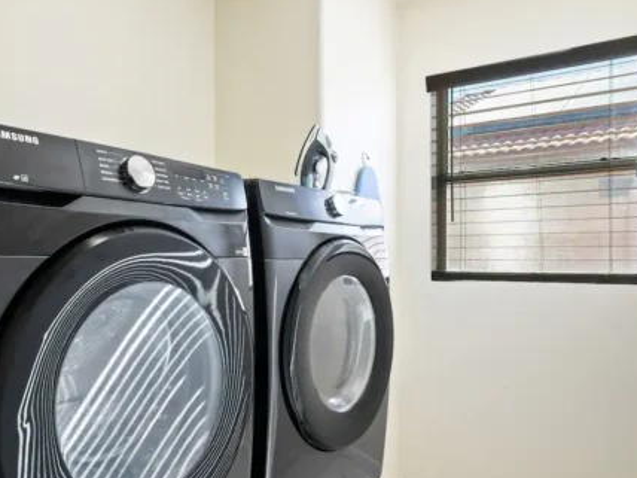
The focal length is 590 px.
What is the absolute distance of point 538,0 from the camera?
2.70 metres

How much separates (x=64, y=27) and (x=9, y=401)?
64.9 inches

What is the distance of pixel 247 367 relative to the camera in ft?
3.73

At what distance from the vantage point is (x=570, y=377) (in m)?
2.59

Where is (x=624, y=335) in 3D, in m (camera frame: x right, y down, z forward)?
(1.24, 0.40, 2.50)

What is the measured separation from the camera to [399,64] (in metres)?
3.01

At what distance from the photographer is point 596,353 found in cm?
255

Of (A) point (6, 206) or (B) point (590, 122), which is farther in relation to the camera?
(B) point (590, 122)

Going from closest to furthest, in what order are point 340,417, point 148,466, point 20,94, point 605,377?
point 148,466 < point 340,417 < point 20,94 < point 605,377

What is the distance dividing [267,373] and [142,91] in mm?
1477

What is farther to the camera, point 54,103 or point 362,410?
point 54,103

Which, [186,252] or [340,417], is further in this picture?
[340,417]

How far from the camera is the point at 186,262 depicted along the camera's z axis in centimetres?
99

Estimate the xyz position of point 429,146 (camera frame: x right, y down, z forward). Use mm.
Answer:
(535, -448, 2943)

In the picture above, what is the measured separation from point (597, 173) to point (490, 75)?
645 mm

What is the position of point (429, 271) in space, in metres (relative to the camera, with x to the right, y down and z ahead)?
(0.54, 0.16, 2.92)

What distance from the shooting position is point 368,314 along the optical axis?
168 centimetres

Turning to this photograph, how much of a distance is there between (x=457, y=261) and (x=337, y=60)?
1.12m

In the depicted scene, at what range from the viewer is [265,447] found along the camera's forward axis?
1212 millimetres

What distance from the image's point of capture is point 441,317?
2.88m

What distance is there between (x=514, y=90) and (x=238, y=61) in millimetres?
1271

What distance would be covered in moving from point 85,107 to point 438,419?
2.12 meters

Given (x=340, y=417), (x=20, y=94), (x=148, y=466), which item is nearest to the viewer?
(x=148, y=466)
